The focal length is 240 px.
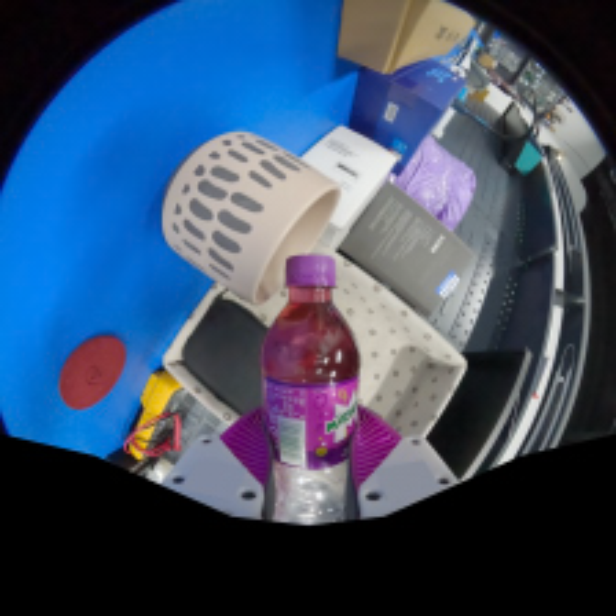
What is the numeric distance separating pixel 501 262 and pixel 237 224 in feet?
2.878

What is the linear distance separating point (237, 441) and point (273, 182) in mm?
126

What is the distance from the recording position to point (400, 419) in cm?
32.8

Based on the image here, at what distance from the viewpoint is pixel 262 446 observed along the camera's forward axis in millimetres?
97

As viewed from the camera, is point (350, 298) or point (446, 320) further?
point (446, 320)

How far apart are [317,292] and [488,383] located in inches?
15.86

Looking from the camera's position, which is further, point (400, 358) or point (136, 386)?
point (400, 358)

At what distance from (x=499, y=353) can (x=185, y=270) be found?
48.7cm

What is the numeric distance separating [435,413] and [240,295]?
0.298 m

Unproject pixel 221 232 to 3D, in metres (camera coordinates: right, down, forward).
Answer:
(-0.043, -0.037, 0.110)

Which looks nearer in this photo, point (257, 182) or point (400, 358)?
point (257, 182)

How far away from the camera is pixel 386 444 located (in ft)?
0.314

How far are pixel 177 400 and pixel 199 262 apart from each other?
24.5 cm

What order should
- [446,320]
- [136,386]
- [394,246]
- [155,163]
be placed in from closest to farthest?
[155,163], [136,386], [394,246], [446,320]

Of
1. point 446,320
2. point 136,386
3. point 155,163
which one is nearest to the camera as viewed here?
point 155,163

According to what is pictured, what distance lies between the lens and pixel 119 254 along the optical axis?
0.113 m

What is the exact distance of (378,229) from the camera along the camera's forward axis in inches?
13.26

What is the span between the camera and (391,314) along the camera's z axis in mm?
311

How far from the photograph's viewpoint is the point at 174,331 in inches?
9.96

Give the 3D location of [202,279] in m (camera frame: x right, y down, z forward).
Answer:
(-0.116, -0.031, 0.244)

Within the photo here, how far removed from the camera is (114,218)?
0.302ft

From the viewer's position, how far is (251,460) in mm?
84

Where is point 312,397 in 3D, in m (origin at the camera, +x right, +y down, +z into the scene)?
(0.001, 0.040, 0.102)
